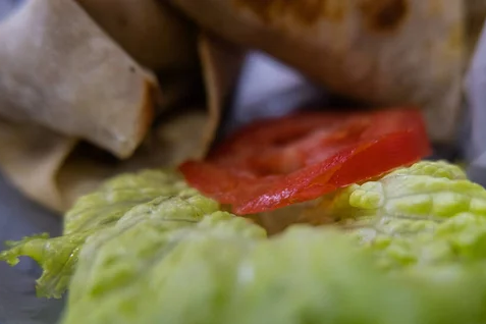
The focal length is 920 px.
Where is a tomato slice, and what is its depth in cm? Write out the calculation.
Location: (307, 156)
Edges: (189, 182), (425, 131)
Apparent size = sqrt((425 - 189)^2 + (182 - 131)^2) = 241 px
Actual size: about 5.6 cm
Distance = focal length * actual size / apparent size = 920 * 5.6 / 241 = 21.4 cm
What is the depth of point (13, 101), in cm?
22.4
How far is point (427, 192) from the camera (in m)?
0.167
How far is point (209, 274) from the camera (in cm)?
13.3
